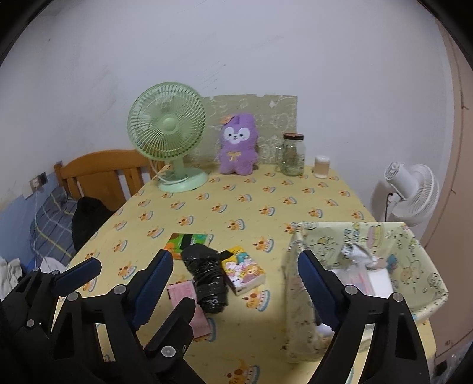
**In a horizontally mirrored copy of this shot, the fuzzy purple plush toy sits on which side of the smooth green plastic fan, right or left?
a. right
b. left**
b. left

**If a torch held at the camera lights two identical objects, which ends up lit more weakly, the pink paper-like packet at (183, 292) or the smooth green plastic fan?
a. the smooth green plastic fan
b. the pink paper-like packet**
a. the smooth green plastic fan

**Suppose wrapping paper unrolled sideways across the frame reached the smooth green plastic fan first and the fuzzy purple plush toy second. Which edge, left or right, did it start at?
a. right
b. left**
b. left

**If a photographer sorted just the smooth green plastic fan and the pink paper-like packet at (183, 292) into near and far layers, would the pink paper-like packet at (183, 292) go in the background or the foreground?
a. the foreground
b. the background**
a. the foreground

